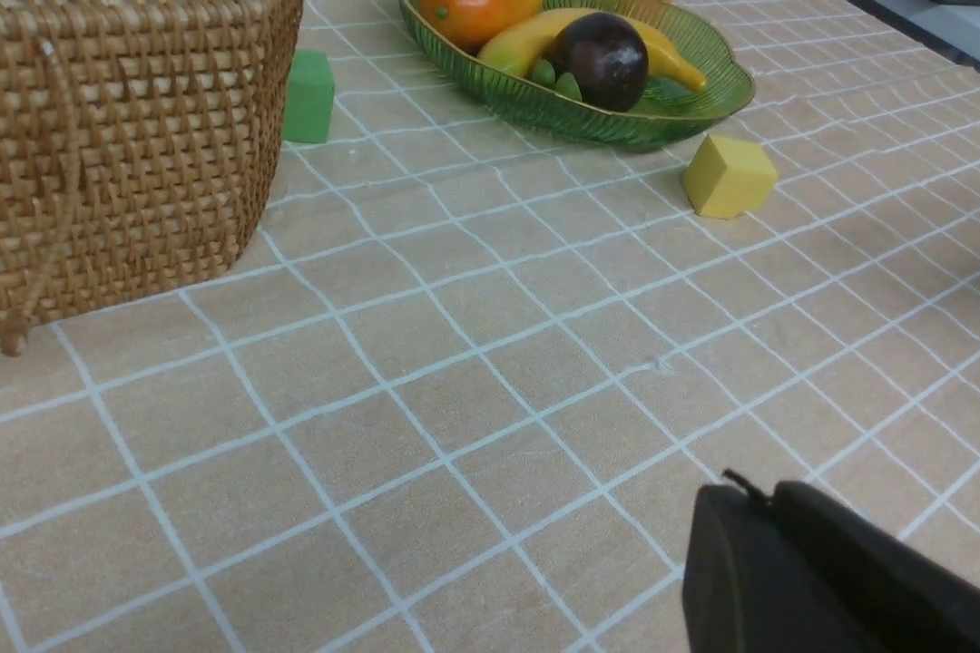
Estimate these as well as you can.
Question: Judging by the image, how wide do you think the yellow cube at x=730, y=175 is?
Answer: Somewhere near 5.0 cm.

